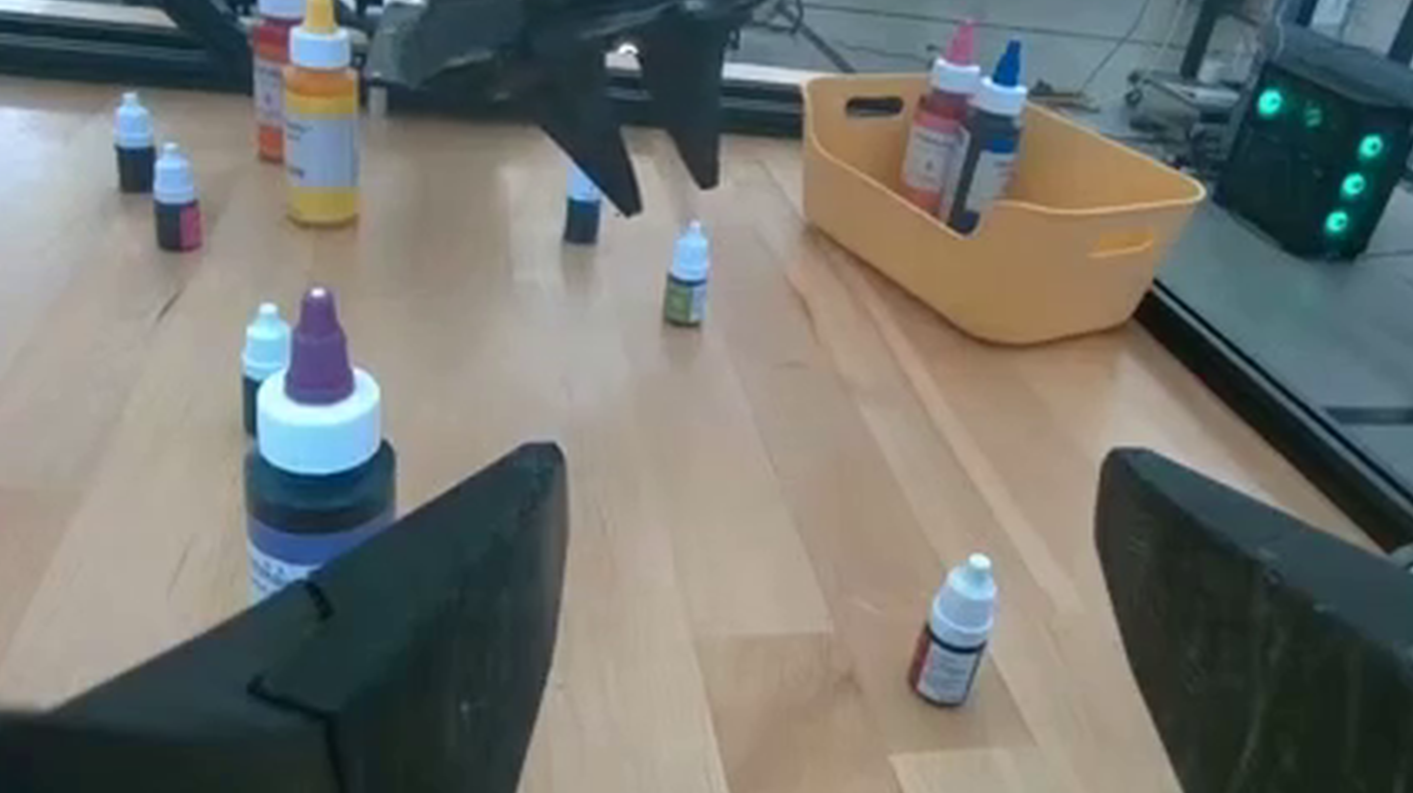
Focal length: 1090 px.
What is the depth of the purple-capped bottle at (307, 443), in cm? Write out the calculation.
Physical span ~ 2.7 cm
Endpoints: (258, 443), (384, 443)
Span in the image = 384 - 258 = 126 px
Depth = focal length * physical span / span in the image = 1090 * 2.7 / 126 = 23.4 cm
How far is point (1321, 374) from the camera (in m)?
2.412
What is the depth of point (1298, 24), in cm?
341.8
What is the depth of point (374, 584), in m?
0.074
